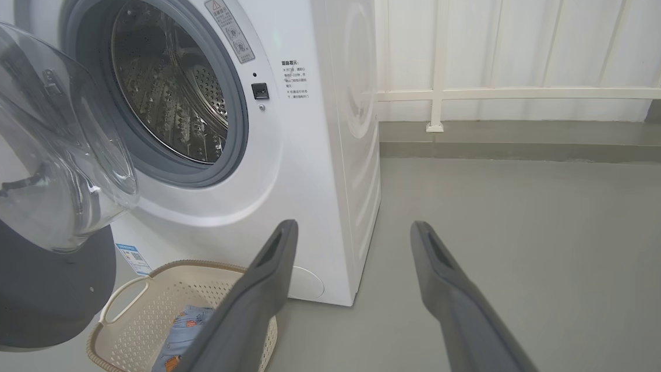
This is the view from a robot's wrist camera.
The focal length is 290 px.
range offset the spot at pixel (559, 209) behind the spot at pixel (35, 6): 34.8 cm.
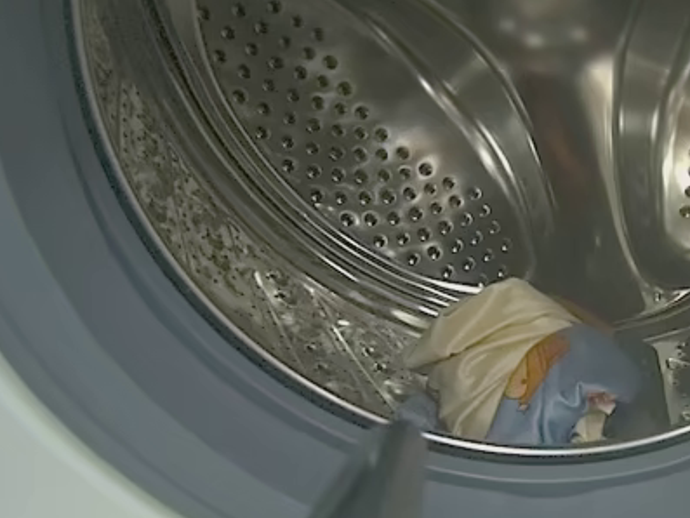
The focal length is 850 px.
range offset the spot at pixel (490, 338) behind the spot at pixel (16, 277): 20.7 cm.
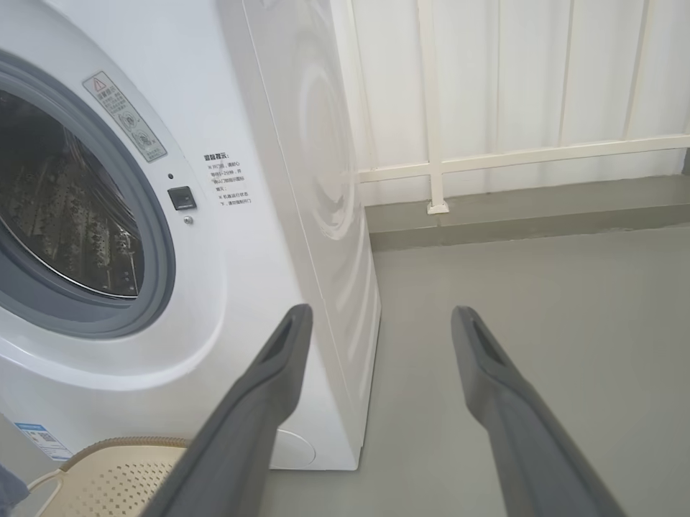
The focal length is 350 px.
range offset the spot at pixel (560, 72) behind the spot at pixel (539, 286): 14.5 cm.
